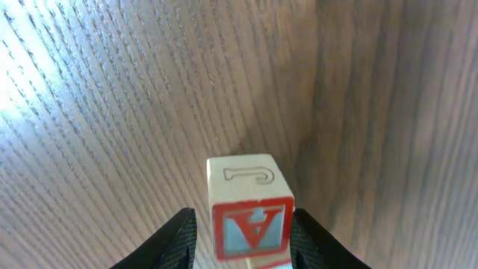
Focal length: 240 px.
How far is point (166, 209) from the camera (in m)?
0.116
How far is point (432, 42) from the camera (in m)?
0.102
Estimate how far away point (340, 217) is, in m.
0.140
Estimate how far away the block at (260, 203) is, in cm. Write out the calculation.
Physical size ~ 3.0 cm
Edges: (210, 210), (293, 200)
Apparent size = sqrt((293 - 210)**2 + (210 - 200)**2) = 84 px
Distance = focal length * physical size / apparent size = 240 * 3.0 / 84 = 8.6 cm
